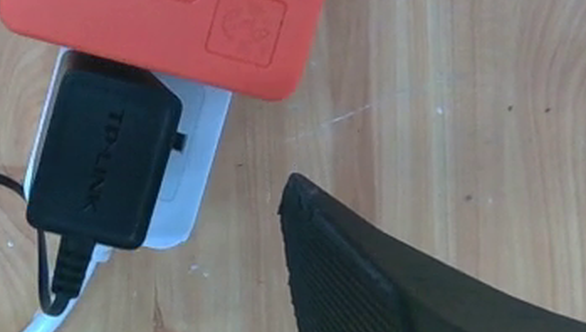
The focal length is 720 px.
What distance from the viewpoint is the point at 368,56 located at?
0.239 m

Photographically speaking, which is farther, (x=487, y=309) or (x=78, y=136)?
(x=78, y=136)

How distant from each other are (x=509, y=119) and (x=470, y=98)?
15 millimetres

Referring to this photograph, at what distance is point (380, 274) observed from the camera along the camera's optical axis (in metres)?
0.096

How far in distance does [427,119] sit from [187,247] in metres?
0.088

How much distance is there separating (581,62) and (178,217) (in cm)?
14.5

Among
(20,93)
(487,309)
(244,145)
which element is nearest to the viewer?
(487,309)

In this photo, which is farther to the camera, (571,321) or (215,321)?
(215,321)

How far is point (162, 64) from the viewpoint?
0.433 feet

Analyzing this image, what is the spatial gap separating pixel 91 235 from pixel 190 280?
9.5 centimetres

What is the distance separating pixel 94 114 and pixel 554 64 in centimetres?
17.0

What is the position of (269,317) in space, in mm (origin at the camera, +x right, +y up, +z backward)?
(-9, -50, -248)

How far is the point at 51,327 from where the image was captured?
223 millimetres

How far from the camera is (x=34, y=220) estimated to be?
0.468 ft

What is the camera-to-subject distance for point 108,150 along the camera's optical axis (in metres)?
0.144

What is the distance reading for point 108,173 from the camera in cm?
14.5

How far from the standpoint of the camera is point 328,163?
0.242 m

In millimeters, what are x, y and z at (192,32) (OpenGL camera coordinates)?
(-19, 25, -132)

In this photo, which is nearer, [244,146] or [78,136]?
[78,136]

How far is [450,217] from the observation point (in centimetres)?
25.7

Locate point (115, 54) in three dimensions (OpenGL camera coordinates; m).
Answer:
(-0.033, 0.021, -0.129)

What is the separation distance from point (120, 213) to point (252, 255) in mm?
99

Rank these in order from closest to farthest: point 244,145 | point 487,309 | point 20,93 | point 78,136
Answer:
point 487,309 < point 78,136 < point 20,93 < point 244,145
